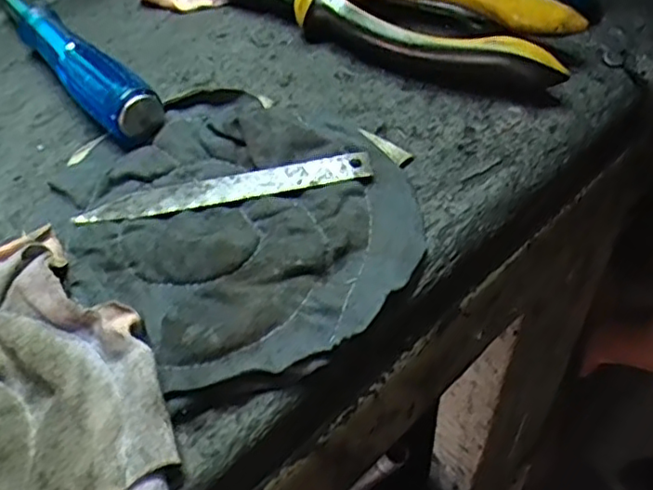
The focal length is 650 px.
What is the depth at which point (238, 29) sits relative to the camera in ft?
1.15

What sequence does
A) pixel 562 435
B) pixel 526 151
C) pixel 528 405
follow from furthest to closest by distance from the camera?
1. pixel 562 435
2. pixel 528 405
3. pixel 526 151

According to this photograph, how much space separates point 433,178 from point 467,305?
0.06 meters

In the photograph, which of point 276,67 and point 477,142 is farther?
point 276,67

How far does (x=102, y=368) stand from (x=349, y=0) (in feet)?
0.70

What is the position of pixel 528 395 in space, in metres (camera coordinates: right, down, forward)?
(0.165, 0.122, 0.525)

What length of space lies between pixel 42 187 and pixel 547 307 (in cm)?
27.9

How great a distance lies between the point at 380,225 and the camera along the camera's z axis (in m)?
0.26

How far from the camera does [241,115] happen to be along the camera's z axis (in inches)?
11.08

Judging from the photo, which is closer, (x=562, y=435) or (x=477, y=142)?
(x=477, y=142)

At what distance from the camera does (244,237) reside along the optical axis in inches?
10.16

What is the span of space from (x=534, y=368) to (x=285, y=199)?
29.3 cm

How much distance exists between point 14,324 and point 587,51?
281 millimetres

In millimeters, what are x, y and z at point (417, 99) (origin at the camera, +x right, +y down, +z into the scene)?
(43, -68, 307)

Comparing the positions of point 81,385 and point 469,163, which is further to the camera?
point 469,163

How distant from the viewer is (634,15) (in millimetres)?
326

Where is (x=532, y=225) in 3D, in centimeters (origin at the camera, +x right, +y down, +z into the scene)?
(9.3, -0.9, 29.0)

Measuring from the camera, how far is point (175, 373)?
0.23 metres

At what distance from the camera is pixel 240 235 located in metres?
0.26

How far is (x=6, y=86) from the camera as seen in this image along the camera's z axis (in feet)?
1.11

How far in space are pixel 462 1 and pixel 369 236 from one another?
0.462 feet

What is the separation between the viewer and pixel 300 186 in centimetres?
27.1

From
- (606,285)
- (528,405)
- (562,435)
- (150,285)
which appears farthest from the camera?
(562,435)
